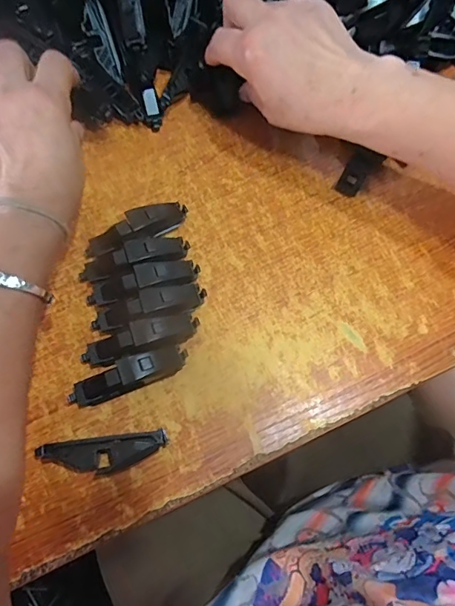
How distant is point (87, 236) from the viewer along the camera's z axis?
1.143ft

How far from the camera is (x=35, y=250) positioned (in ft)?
0.91

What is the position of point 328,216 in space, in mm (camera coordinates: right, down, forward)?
(82, -70, 366)

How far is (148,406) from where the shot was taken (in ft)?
1.00

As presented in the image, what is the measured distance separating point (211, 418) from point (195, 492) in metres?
0.05

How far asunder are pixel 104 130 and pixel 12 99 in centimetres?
10.6

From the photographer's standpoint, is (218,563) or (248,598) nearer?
(248,598)

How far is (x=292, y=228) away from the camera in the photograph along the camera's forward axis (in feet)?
1.18

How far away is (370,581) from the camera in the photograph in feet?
0.77

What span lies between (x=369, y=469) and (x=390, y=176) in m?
0.28

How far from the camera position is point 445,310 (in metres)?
0.34

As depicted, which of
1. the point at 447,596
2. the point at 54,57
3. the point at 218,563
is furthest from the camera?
the point at 218,563

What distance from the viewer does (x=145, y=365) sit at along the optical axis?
29.4 centimetres

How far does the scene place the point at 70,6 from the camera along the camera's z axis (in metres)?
0.38

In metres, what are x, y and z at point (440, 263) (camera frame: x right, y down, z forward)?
(0.167, -0.031, 0.355)

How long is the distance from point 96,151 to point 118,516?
284 mm

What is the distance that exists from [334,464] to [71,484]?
0.29m

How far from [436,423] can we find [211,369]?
1.306ft

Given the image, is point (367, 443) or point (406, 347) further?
point (367, 443)

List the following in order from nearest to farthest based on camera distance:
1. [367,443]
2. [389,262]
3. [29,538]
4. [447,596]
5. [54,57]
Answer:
1. [447,596]
2. [29,538]
3. [54,57]
4. [389,262]
5. [367,443]

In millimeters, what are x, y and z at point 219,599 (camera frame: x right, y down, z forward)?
(-7, 243, 356)

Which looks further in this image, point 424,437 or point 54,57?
point 424,437

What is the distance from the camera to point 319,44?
308mm
